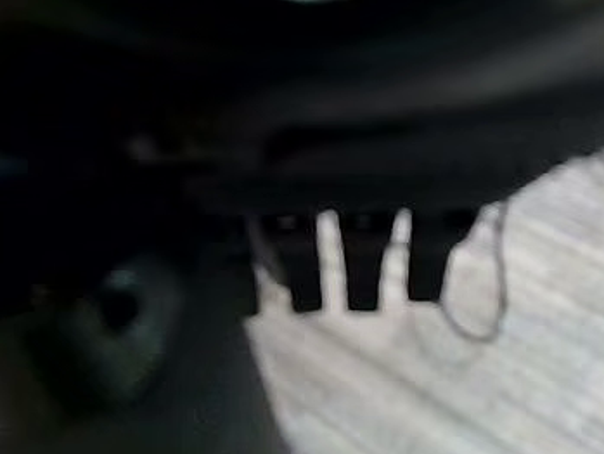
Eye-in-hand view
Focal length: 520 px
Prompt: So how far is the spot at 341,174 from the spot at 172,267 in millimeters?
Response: 30 mm.

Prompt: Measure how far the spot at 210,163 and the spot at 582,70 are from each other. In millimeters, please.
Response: 46 mm.

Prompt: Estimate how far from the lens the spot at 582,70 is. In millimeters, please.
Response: 62 mm.

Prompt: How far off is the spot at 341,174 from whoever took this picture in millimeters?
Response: 70 mm.

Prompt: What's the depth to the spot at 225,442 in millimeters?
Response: 85 mm.

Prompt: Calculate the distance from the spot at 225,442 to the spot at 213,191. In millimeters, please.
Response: 42 mm.

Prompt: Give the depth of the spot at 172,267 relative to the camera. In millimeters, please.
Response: 81 mm.

